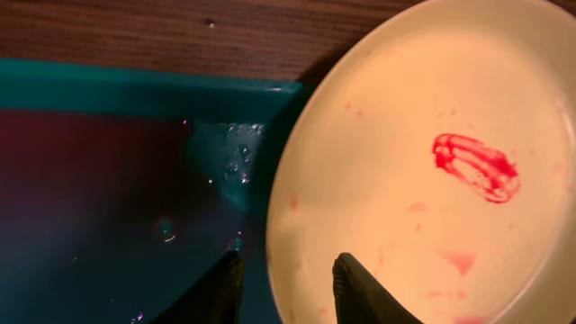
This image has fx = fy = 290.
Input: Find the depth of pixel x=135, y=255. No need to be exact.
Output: About 123 millimetres.
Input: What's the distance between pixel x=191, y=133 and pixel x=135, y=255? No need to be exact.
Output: About 56 millimetres.
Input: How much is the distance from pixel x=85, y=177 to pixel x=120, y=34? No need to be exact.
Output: About 60 millimetres.
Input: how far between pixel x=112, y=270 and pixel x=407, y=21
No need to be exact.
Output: About 160 millimetres.
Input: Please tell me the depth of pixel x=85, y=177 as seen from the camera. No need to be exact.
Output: About 116 millimetres.
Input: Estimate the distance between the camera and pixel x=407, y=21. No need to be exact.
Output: About 119 millimetres.
